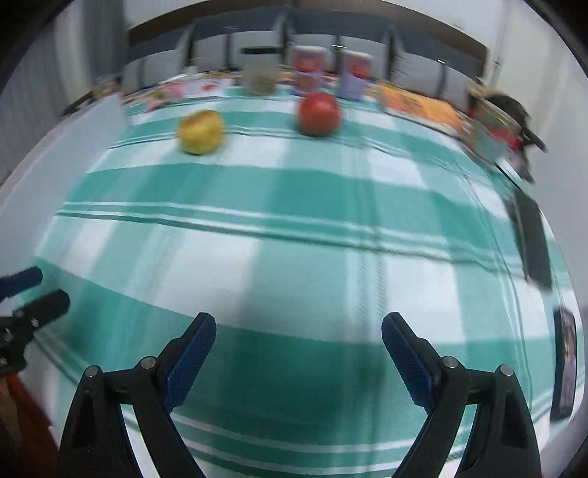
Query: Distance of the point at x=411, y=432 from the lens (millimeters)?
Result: Looks like 102mm.
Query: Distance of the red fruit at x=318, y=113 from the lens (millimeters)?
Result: Looks like 250mm.
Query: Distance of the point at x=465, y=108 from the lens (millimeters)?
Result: Looks like 845mm.
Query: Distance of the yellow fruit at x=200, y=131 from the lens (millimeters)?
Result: Looks like 223mm.
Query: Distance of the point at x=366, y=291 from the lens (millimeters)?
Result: Looks like 163mm.
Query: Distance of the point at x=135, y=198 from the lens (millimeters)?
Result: Looks like 211mm.
